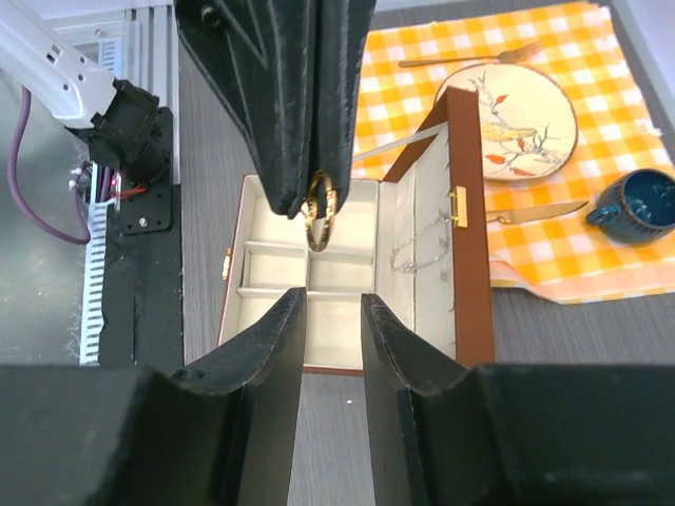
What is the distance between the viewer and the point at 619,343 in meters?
0.486

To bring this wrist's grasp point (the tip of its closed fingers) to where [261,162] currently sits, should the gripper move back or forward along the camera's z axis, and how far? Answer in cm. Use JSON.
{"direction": "back", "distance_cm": 3.1}

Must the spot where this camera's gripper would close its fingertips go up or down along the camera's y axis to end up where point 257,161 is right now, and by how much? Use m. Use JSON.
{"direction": "up", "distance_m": 0.044}

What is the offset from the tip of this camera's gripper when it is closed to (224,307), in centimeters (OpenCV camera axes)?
(-12.7, 4.4, 31.5)

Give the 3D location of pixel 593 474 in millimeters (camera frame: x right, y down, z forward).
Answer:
(18, 16, 30)

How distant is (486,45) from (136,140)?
20.63 inches

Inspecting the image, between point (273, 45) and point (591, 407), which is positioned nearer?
point (591, 407)

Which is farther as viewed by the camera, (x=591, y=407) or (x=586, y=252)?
(x=586, y=252)

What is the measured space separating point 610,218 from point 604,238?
3.9 cm

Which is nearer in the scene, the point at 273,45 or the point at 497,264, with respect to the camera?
the point at 273,45

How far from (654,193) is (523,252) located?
17.7cm

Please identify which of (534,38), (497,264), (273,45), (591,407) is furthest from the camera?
(534,38)

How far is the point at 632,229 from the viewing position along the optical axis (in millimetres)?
483

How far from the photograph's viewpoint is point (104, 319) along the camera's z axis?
1.686 feet

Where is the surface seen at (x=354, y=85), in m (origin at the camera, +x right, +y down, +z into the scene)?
(0.004, -0.044, 0.109)

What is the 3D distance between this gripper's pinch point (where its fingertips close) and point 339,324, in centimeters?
35.5

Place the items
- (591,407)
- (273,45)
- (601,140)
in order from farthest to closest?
(601,140)
(273,45)
(591,407)

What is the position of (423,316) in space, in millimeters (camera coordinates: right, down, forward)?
(77, 59, 378)

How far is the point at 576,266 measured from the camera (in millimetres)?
512

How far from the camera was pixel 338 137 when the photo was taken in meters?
0.109

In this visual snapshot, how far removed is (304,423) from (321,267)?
0.185 metres

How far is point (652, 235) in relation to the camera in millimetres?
479

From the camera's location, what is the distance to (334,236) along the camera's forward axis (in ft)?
1.760

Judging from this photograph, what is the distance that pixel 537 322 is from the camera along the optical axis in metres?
0.498

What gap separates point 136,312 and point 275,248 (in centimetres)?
19.4

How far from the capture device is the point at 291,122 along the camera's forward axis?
10.4 cm

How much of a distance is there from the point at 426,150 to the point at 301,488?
38.8 cm
